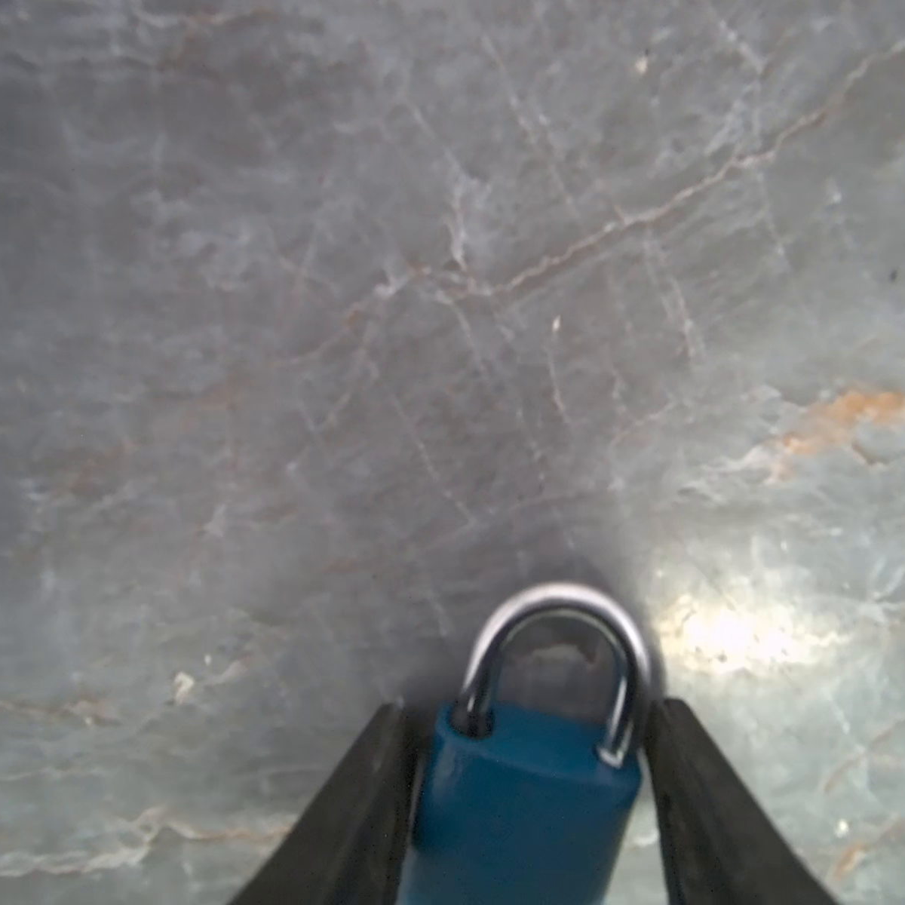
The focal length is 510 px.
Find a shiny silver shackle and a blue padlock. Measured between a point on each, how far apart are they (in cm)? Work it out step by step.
Shiny silver shackle: pixel (562, 598), depth ≈ 9.3 cm
Blue padlock: pixel (532, 780), depth ≈ 8.5 cm
Offset in the image plane ≈ 2.7 cm
Depth offset = 9.3 - 8.5 = 0.8 cm
Total distance = √(offset in the image plane² + depth offset²) = √(2.7² + 0.8²) = 2.8 cm
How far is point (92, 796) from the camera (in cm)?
9.8
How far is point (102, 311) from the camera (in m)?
0.084
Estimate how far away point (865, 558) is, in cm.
9.5
